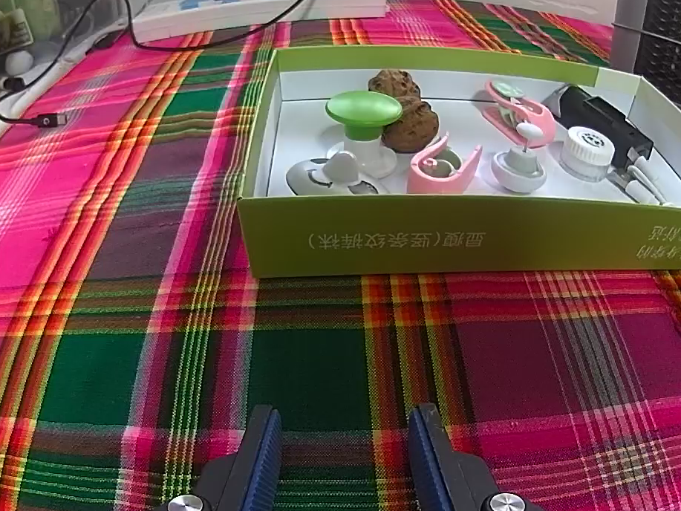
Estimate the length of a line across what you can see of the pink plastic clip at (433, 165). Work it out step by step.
Real size ≈ 2.6 cm
Edge pixels: (412, 158), (472, 179)
Size in pixels = sqrt((472 - 412)^2 + (179 - 158)^2) = 64 px
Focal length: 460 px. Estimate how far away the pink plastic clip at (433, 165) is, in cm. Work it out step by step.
Depth = focal length * real size / size in pixels = 460 * 2.6 / 64 = 18.7 cm
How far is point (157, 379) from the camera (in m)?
0.137
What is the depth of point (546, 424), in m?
0.126
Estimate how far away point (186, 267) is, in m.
0.168
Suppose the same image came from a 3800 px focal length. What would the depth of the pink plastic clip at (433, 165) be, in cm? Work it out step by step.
Depth = focal length * real size / size in pixels = 3800 * 2.6 / 64 = 154.4 cm
